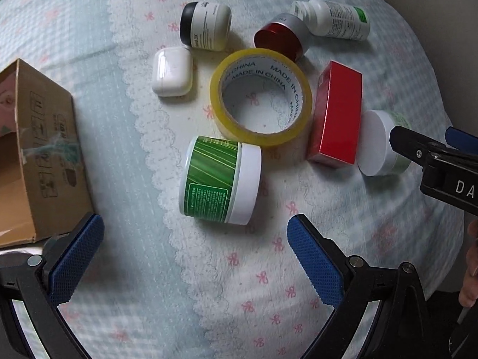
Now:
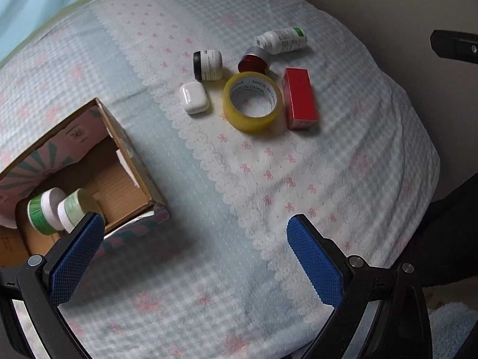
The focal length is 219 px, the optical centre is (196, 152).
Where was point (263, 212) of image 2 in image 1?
[221, 273]
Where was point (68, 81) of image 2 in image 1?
[40, 26]
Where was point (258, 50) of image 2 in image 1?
[294, 20]
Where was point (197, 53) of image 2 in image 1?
[192, 4]
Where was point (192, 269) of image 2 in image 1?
[114, 303]
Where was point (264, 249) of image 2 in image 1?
[206, 317]
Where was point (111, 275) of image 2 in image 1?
hidden
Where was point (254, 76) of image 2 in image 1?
[275, 60]
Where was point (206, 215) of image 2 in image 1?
[142, 250]
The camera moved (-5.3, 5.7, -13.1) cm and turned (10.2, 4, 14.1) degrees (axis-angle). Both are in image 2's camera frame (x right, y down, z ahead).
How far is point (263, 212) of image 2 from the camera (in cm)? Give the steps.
In image 1: (221, 273)
Lens distortion: too large to triangulate
Depth by eye: about 30.4 cm
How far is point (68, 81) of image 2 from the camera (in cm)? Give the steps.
In image 1: (40, 26)
Lens distortion: too large to triangulate
Depth by eye: about 39.8 cm
